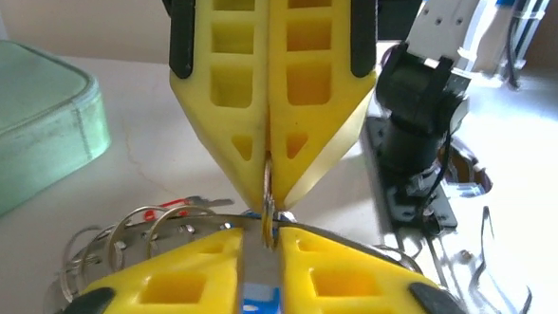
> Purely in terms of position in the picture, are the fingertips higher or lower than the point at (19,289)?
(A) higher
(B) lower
A
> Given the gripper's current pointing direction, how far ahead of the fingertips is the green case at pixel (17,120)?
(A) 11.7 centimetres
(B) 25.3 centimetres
B
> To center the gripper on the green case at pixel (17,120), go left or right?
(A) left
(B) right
A
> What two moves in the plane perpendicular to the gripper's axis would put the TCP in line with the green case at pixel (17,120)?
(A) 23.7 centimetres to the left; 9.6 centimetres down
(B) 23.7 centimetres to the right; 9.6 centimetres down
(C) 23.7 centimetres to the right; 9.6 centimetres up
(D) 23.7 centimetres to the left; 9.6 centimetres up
A
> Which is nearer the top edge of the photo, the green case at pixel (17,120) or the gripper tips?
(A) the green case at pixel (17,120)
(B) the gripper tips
A
